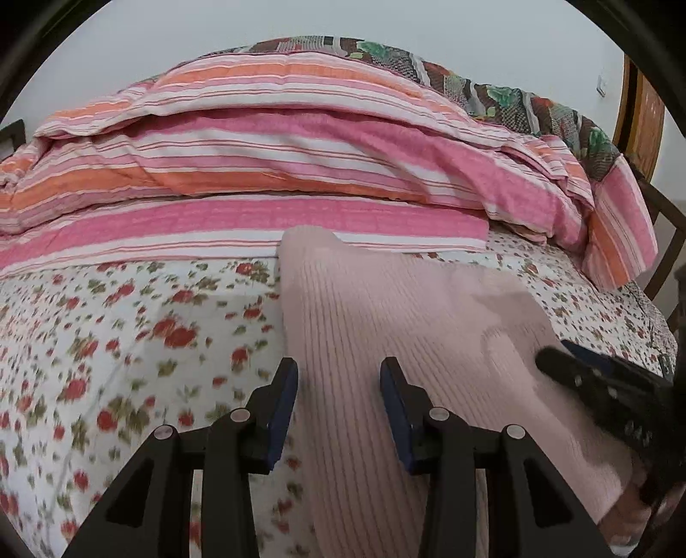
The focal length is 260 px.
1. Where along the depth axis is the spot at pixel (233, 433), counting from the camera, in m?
Roughly 0.068 m.
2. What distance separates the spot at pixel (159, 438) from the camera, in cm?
I'd say 6.1 cm.
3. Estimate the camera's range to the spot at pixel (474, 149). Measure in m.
Looks like 0.288 m.
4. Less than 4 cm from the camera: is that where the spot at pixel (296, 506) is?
no
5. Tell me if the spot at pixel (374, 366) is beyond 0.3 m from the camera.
no
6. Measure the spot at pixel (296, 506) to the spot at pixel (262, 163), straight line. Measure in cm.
Looks like 31.3 cm.
